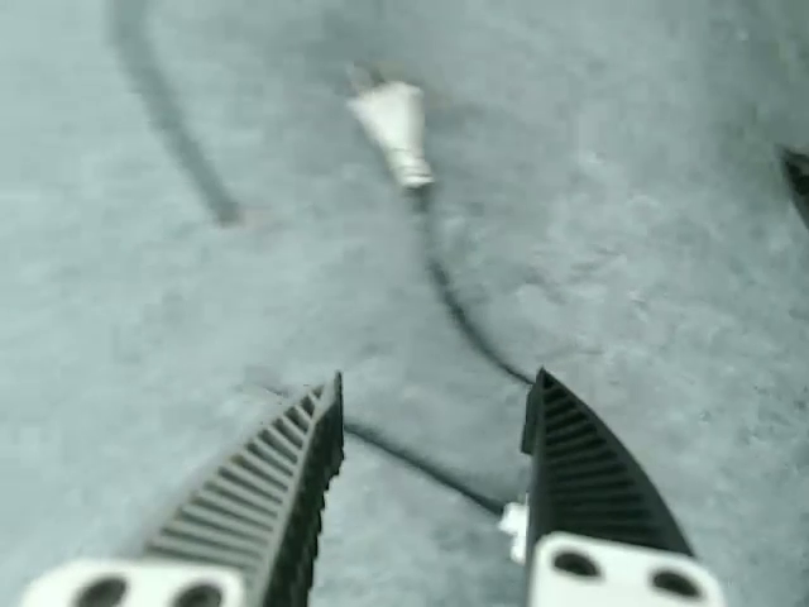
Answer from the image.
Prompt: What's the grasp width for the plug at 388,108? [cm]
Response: 2.5 centimeters

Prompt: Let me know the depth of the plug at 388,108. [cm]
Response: 24.2 centimeters

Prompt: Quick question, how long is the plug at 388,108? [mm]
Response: 42 millimeters

